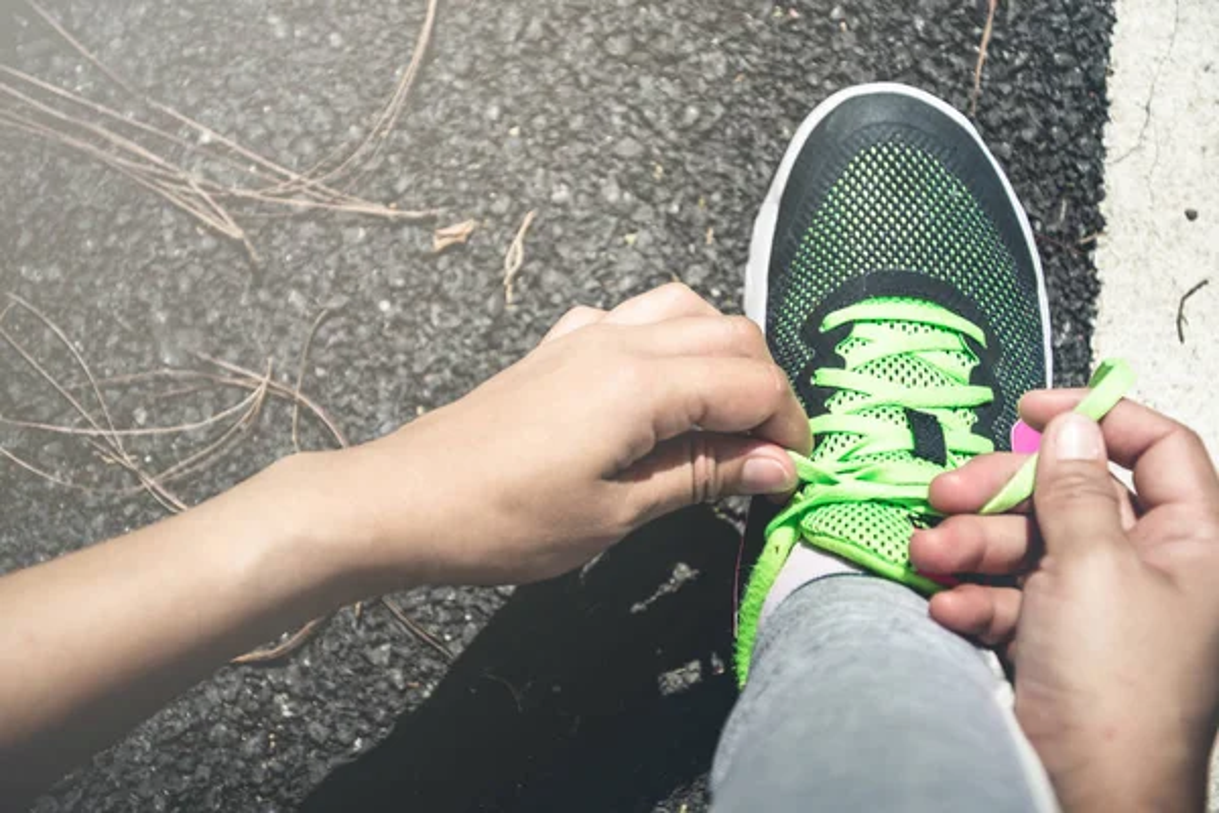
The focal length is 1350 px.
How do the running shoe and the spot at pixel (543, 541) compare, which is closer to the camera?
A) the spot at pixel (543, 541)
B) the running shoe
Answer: A) the spot at pixel (543, 541)
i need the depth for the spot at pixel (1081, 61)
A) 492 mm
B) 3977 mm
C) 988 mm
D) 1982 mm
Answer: A) 492 mm
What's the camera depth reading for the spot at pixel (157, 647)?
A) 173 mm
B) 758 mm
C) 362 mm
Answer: C) 362 mm
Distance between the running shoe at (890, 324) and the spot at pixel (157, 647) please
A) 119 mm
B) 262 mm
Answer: B) 262 mm
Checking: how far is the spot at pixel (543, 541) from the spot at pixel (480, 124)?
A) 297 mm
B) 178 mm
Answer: B) 178 mm
